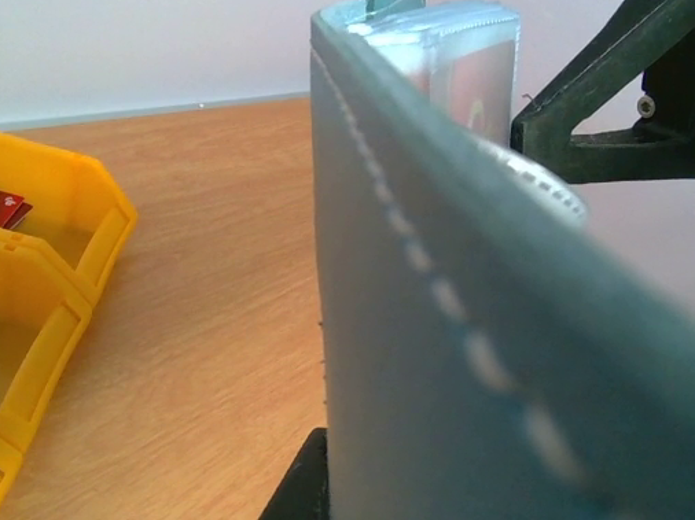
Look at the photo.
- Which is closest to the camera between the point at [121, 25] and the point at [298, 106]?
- The point at [121, 25].
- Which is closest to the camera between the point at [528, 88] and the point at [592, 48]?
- The point at [592, 48].
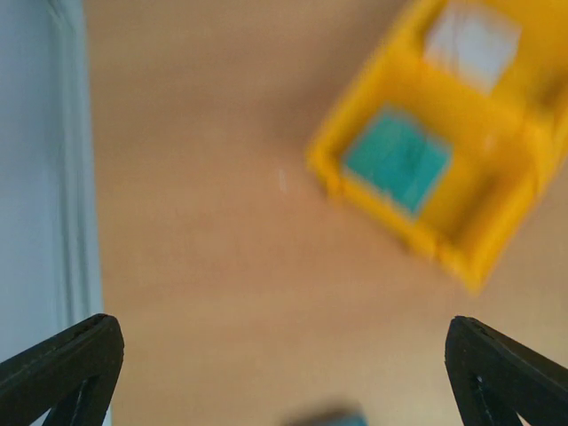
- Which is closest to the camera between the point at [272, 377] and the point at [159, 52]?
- The point at [272, 377].
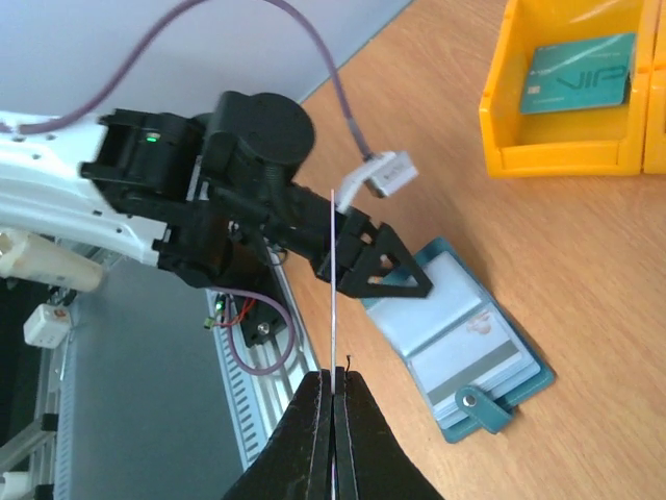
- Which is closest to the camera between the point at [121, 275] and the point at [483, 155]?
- The point at [483, 155].
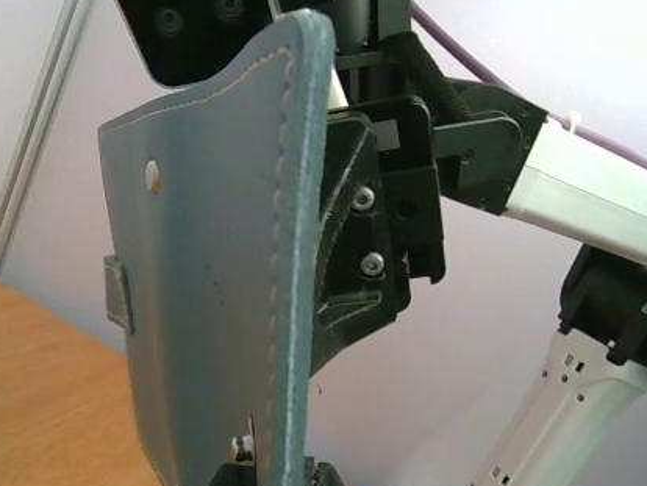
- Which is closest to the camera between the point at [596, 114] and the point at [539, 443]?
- The point at [539, 443].
